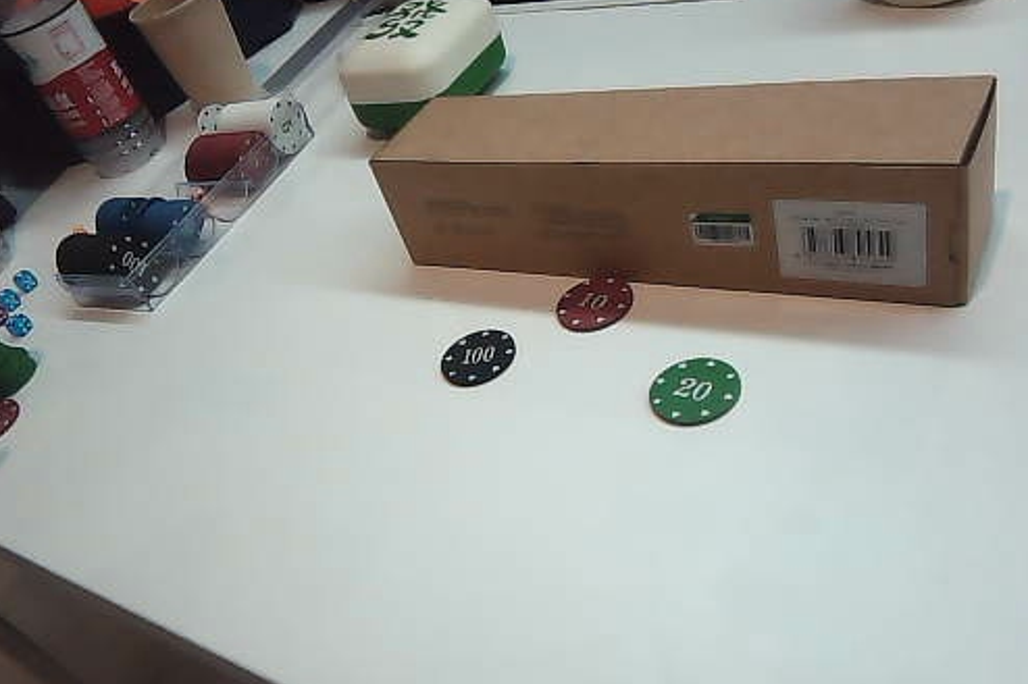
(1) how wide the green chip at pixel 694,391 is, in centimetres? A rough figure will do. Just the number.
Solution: 4
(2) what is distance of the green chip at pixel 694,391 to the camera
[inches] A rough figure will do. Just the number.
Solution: 16
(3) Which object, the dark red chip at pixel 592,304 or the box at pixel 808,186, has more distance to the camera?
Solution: dark red chip
